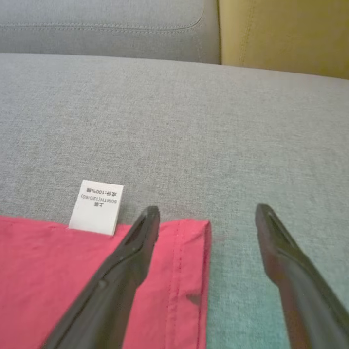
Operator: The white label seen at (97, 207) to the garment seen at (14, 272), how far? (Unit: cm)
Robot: 5.6 centimeters.
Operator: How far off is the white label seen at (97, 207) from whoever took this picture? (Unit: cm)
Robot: 15.2 centimeters.
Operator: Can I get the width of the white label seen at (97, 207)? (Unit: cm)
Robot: 2.9 centimeters.
